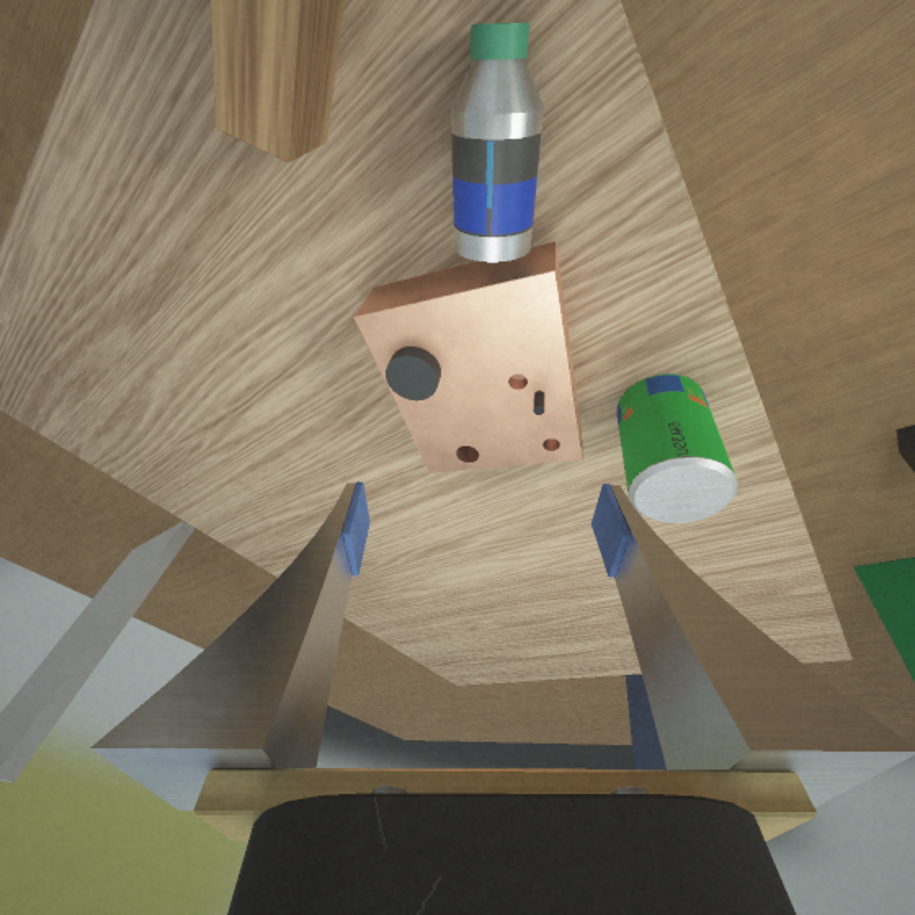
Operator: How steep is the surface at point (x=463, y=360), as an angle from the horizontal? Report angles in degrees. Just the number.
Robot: 0
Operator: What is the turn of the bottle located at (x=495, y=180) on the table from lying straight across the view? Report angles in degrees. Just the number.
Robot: 89
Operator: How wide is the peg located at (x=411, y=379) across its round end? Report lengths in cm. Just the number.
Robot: 4
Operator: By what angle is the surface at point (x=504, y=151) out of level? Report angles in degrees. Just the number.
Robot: 16
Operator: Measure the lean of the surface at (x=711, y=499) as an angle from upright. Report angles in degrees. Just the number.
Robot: 90
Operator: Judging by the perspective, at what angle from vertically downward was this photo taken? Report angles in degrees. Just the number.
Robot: 46
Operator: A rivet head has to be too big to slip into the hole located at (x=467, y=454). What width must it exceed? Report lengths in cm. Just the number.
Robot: 2
